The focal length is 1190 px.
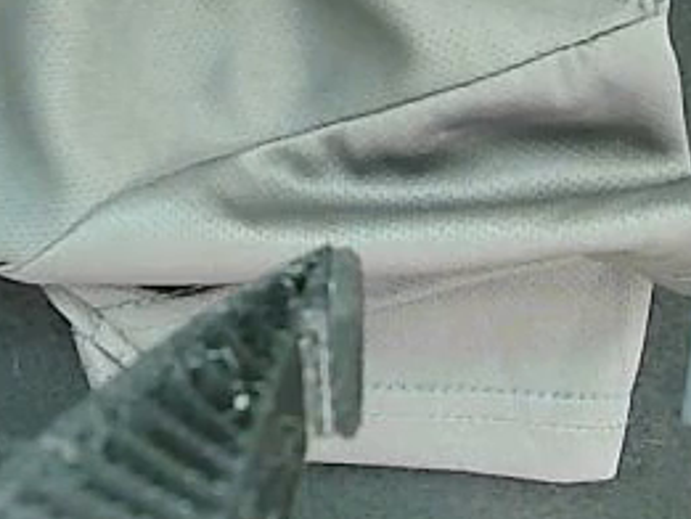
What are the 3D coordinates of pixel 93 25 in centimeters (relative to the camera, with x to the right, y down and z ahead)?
(-3.7, -3.5, 17.8)

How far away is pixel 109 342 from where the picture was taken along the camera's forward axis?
0.688 ft

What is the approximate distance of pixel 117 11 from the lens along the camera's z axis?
0.585ft

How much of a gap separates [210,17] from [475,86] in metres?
0.041

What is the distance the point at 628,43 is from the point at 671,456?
0.114 meters

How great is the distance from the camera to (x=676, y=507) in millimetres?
259

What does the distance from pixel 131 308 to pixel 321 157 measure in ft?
0.143

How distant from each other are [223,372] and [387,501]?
0.171 m

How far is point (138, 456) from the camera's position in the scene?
0.287ft

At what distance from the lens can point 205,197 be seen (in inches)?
7.00

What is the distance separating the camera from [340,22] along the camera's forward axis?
17.2 cm

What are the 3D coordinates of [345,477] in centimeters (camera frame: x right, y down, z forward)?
(0.0, 4.6, 26.0)

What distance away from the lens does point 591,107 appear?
17.5cm

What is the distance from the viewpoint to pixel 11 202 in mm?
205

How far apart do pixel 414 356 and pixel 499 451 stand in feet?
0.091

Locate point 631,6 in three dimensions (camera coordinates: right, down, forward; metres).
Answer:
(0.042, -0.037, 0.172)

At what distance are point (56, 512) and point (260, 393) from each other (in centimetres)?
1.9

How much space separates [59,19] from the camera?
17.9 centimetres
